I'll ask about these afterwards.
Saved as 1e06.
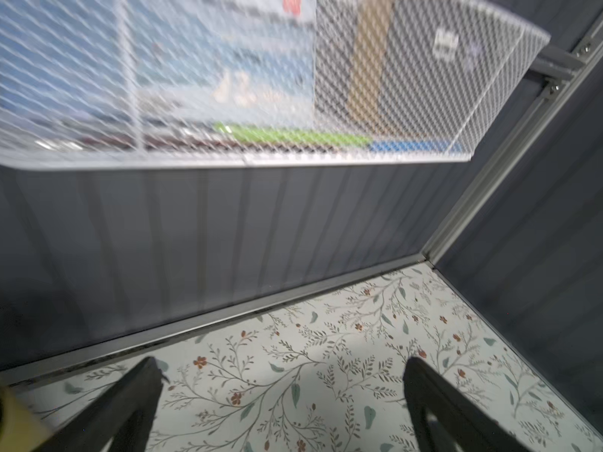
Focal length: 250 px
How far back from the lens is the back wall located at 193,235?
32.1 centimeters

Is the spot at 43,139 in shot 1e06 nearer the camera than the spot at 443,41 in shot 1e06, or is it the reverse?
The spot at 43,139 in shot 1e06

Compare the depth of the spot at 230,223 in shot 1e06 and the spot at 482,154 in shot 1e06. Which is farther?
The spot at 482,154 in shot 1e06

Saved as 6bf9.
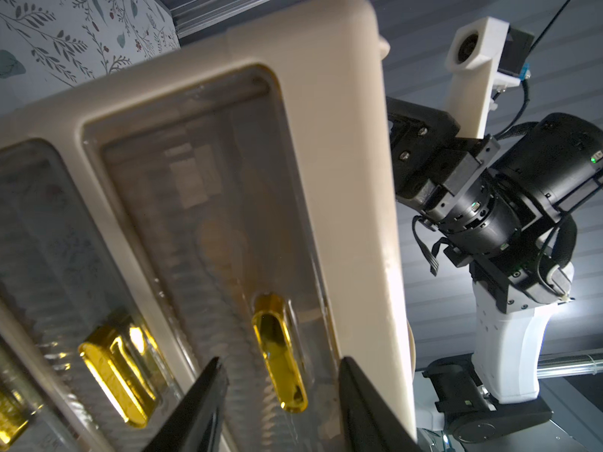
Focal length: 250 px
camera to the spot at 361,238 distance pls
8.1 centimeters

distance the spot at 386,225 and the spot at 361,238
0.8 centimeters

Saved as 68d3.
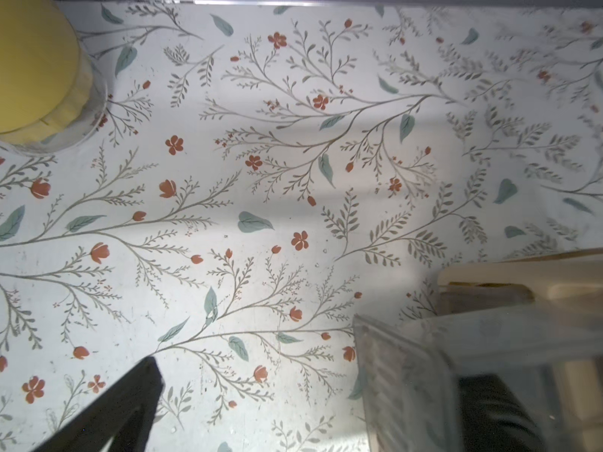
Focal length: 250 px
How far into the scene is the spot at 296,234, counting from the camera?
23.2 centimeters

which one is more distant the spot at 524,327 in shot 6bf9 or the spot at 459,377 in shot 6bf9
The spot at 459,377 in shot 6bf9

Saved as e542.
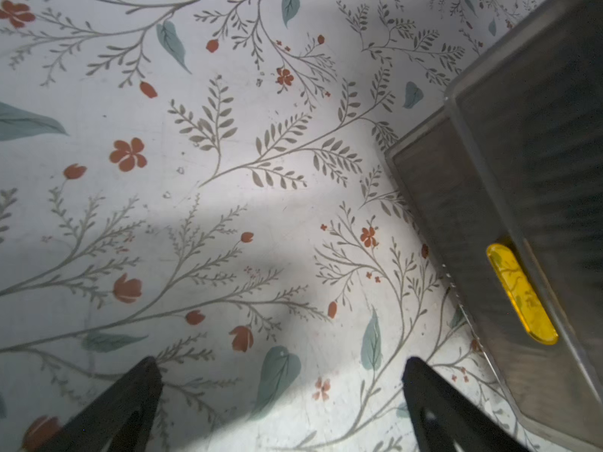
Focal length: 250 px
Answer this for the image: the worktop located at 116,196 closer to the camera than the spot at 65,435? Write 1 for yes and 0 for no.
0

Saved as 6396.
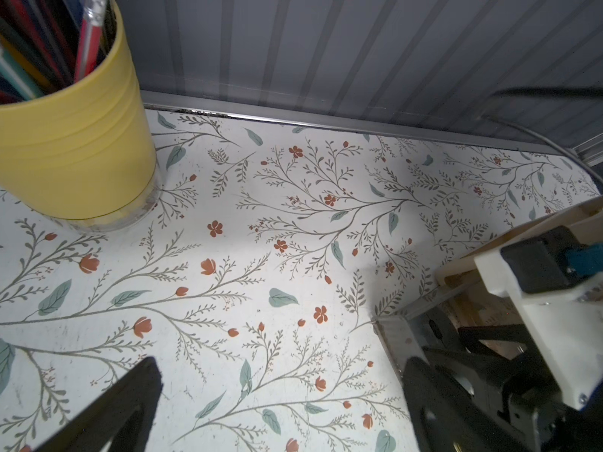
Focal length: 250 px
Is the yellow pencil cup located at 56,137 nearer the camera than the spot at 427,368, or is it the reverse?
The spot at 427,368

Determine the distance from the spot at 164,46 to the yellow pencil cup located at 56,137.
20.3 centimeters

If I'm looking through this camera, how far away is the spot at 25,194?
15.1 centimeters

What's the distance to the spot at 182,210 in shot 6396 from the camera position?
26.1 centimeters

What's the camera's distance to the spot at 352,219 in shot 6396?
32.8 centimeters

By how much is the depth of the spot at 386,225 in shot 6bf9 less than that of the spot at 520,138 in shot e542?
2.2 centimeters

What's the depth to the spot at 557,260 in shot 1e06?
55.8 centimeters

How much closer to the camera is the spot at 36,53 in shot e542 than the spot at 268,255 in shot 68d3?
11.6 centimeters

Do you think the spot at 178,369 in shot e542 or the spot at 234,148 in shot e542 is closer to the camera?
The spot at 178,369 in shot e542

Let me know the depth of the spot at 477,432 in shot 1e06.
6.6 centimeters

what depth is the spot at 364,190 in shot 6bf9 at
7.6 centimeters

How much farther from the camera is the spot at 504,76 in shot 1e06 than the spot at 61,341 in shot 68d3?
4.9 centimeters

